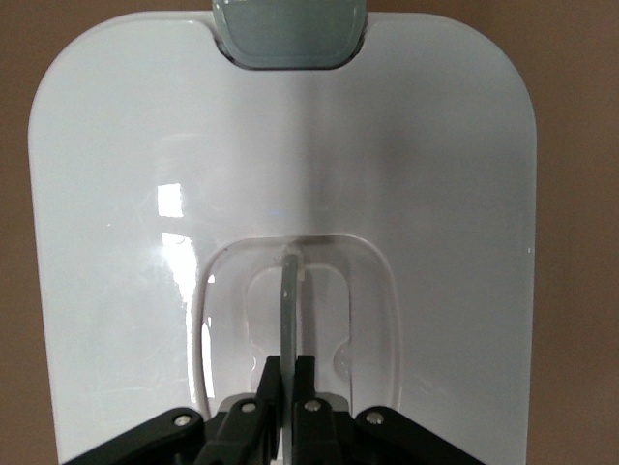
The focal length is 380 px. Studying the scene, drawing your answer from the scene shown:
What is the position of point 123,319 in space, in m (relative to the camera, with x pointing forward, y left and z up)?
(0.189, 0.096, -0.042)

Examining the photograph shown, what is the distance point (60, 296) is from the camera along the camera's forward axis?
0.181 metres

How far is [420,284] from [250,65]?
14.0 cm

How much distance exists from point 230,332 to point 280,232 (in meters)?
0.058

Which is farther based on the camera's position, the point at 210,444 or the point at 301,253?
the point at 301,253

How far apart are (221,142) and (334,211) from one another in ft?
0.216

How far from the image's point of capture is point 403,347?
202mm

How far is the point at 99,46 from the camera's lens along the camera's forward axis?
175 mm

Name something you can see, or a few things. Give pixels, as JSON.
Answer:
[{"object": "thin clear handle", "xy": [291, 290]}]

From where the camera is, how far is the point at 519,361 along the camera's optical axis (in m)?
0.208

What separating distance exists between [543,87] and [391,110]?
0.619 feet

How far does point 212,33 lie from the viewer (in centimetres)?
17.7

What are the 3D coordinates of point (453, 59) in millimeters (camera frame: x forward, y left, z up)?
(186, -70, 88)

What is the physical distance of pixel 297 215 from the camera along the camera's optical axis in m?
0.193

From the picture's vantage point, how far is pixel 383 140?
190mm

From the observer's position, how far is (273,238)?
0.194 m

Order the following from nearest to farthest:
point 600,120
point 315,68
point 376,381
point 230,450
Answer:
point 230,450 < point 315,68 < point 376,381 < point 600,120
